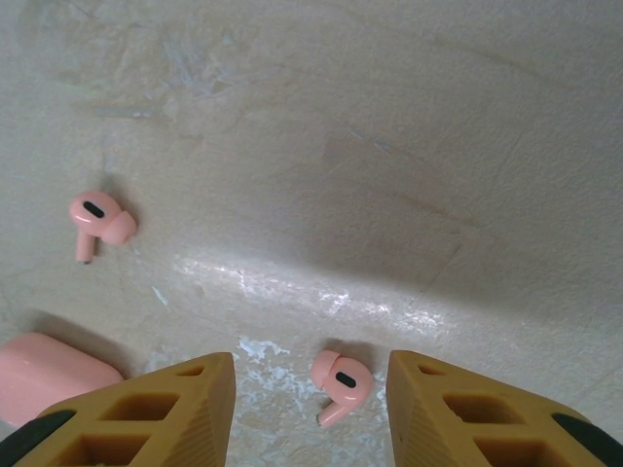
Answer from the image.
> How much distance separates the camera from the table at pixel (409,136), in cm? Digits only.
11.3
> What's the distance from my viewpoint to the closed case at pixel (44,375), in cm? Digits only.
15.4
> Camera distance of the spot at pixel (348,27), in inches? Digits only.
4.3
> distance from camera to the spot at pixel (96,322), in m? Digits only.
0.163
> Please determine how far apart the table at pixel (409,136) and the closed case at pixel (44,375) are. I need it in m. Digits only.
0.167
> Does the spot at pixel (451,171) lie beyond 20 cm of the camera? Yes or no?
no
